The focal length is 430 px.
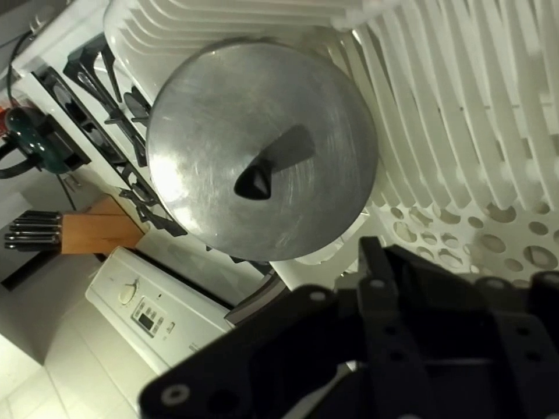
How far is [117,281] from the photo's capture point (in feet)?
3.645

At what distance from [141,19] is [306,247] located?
0.178m

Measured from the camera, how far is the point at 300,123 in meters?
0.268

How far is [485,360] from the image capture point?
8.7cm

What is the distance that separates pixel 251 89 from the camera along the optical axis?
26.4cm

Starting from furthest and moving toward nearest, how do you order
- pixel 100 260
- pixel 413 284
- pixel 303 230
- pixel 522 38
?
pixel 100 260 > pixel 303 230 > pixel 522 38 > pixel 413 284

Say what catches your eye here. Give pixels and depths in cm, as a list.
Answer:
- domed lid (263, 152): 27.9 cm

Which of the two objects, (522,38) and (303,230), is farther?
(303,230)

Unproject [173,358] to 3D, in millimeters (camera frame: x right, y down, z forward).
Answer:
(-199, 282, 821)

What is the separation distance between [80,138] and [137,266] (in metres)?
0.333

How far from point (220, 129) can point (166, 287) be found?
2.436 ft

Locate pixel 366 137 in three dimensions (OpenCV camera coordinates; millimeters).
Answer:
(56, -47, 272)

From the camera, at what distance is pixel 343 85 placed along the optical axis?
263 millimetres

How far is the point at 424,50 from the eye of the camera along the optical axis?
9.67 inches

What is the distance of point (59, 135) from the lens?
103.8 centimetres

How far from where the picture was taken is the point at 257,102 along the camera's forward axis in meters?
0.266

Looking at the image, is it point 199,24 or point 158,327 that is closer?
point 199,24

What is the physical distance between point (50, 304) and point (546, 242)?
1555 millimetres
